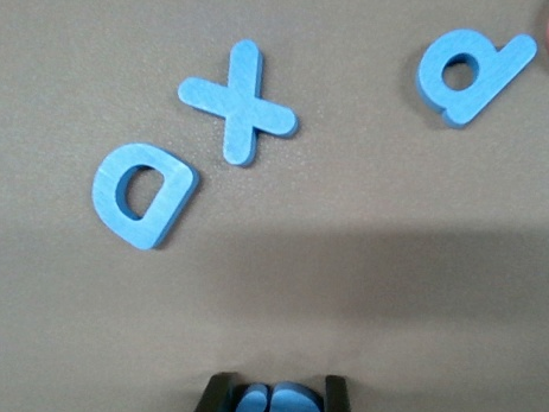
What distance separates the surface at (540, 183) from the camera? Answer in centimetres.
14.3

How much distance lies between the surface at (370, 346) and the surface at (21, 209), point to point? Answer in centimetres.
12.7

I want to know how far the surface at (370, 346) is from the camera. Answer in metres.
0.149

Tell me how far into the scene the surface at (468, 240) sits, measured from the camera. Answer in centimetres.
14.5

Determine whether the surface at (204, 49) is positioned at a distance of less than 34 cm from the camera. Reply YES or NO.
YES.

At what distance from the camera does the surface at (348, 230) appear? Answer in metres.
0.150

